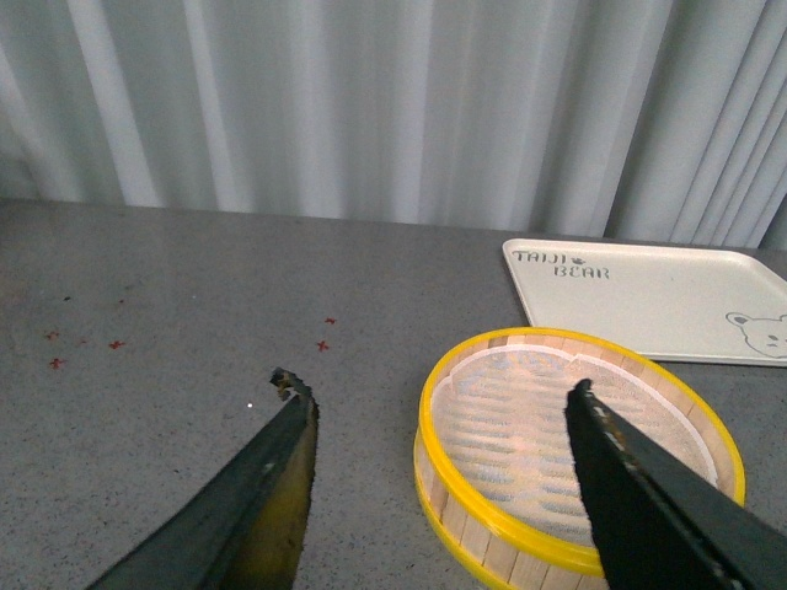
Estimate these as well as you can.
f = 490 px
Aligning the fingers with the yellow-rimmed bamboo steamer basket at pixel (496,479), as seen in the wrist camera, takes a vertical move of 211 mm down.
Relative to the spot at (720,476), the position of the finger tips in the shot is higher.
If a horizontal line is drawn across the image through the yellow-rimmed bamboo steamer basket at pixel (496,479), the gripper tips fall above it.
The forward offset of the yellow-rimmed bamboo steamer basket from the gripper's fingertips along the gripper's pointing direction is 158 mm.
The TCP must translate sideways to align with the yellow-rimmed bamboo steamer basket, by 64 mm to the right.
